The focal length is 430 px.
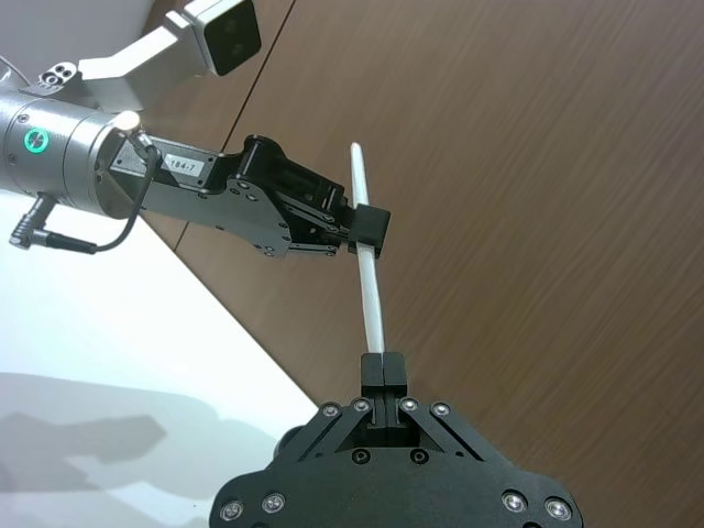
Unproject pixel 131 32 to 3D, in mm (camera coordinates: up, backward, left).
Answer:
(437, -807, 420)

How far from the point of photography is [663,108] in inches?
15.17

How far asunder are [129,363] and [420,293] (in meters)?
0.329

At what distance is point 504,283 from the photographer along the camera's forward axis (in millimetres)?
456

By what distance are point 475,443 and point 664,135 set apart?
1.283ft

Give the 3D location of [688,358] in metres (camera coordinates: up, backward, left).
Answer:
(-0.082, -0.371, -0.289)

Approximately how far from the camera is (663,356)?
0.380 metres

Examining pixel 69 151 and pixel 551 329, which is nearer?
pixel 69 151

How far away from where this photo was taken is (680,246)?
0.377m

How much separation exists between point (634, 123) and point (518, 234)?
14.3 cm

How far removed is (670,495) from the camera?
37.4 cm

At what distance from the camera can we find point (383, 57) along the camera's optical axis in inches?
21.29

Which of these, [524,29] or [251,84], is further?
[251,84]

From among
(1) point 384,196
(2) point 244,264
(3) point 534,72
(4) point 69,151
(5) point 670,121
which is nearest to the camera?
(4) point 69,151

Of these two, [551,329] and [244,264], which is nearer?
[551,329]

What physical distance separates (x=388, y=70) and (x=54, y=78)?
383mm

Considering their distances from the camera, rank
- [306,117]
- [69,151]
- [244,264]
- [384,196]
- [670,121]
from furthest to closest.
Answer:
[244,264] > [306,117] > [384,196] > [670,121] > [69,151]

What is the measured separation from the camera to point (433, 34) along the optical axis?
505 millimetres

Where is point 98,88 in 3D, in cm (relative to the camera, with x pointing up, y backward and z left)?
(10.5, -25.6, 15.3)

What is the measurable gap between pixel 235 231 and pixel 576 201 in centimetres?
33.7

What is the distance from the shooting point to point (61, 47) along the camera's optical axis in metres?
0.754

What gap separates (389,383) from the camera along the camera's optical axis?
158mm

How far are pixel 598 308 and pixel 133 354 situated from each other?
48.4cm
